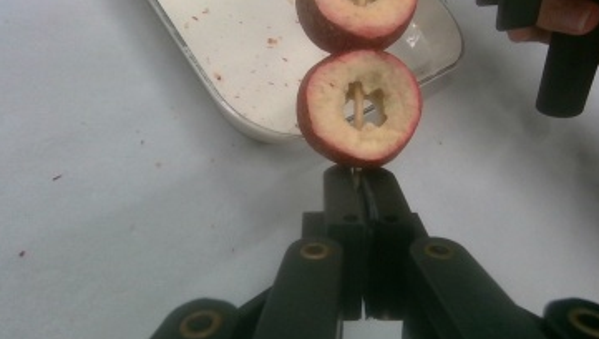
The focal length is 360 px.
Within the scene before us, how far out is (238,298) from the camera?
116 millimetres

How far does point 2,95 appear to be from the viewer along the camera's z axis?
0.372 feet

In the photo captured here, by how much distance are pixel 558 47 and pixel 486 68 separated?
0.046 metres

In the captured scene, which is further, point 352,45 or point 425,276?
point 352,45

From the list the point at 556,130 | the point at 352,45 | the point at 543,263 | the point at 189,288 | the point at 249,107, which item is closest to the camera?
the point at 352,45

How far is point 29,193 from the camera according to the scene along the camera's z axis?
0.349 feet

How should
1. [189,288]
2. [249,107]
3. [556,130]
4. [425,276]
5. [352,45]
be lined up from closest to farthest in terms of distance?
[425,276] < [352,45] < [189,288] < [249,107] < [556,130]

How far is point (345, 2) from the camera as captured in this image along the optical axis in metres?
0.080

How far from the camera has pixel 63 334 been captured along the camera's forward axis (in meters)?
0.097

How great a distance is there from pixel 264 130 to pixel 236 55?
46 millimetres

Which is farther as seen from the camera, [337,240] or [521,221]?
[521,221]

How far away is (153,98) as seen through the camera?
13.1 centimetres

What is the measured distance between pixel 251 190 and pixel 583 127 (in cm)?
25.6

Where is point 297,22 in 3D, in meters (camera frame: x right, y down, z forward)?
(-0.001, -0.069, 0.170)

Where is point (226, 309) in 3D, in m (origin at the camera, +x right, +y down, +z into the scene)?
(-0.012, 0.023, 0.059)

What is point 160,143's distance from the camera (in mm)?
126

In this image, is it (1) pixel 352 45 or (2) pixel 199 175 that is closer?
(1) pixel 352 45

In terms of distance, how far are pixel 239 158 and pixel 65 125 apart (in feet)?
0.182

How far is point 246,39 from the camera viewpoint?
0.507ft

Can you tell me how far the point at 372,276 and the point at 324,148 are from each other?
3.1cm

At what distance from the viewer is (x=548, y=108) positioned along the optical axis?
201mm

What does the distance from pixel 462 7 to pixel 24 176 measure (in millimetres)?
261

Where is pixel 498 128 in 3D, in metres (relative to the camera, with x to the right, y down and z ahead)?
(0.118, -0.024, 0.206)
